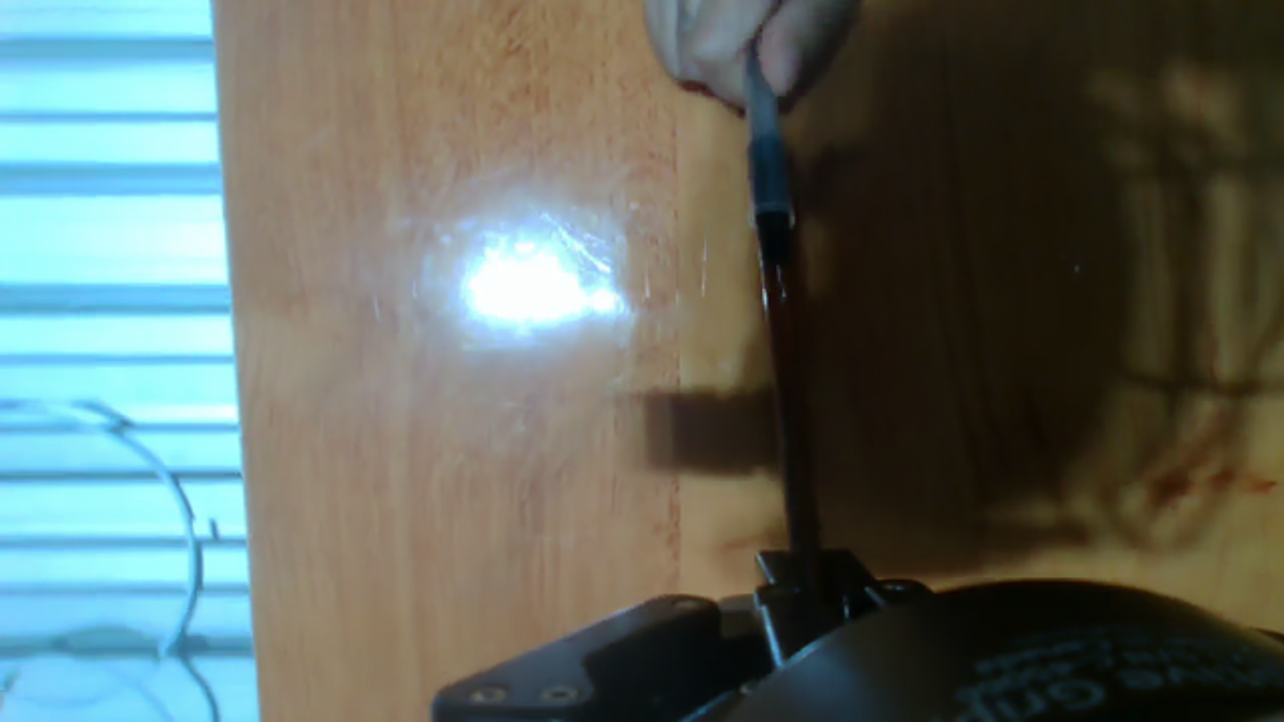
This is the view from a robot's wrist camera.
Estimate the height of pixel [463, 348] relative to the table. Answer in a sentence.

Its height is 0.0 centimetres.

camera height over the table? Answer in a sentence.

The camera is at 34.1 centimetres.

